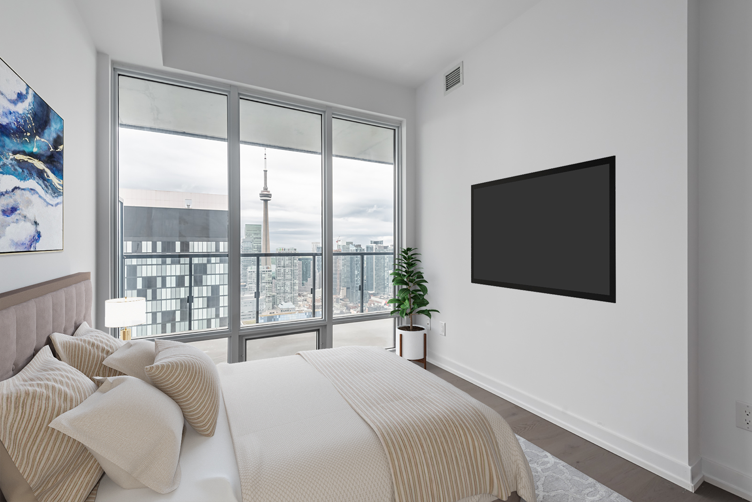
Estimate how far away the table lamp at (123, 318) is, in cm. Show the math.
Edge pixels: (125, 297), (125, 340)
Physical size ≈ 28.2 cm
Apparent size = 340 - 297 = 43 px
Focal length ≈ 360 px
Depth = focal length · physical size / apparent size = 360 · 28.2 / 43 = 236.1 cm
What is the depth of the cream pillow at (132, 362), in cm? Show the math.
Edge pixels: (103, 362), (154, 362)
Physical size ≈ 22.0 cm
Apparent size = 154 - 103 = 51 px
Depth = focal length · physical size / apparent size = 360 · 22.0 / 51 = 155.3 cm
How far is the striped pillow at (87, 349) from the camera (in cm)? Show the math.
Edge pixels: (50, 335), (124, 373)
Physical size ≈ 35.7 cm
Apparent size = √((124 - 50)² + (373 - 335)²) = 83 px
Depth = focal length · physical size / apparent size = 360 · 35.7 / 83 = 154.8 cm
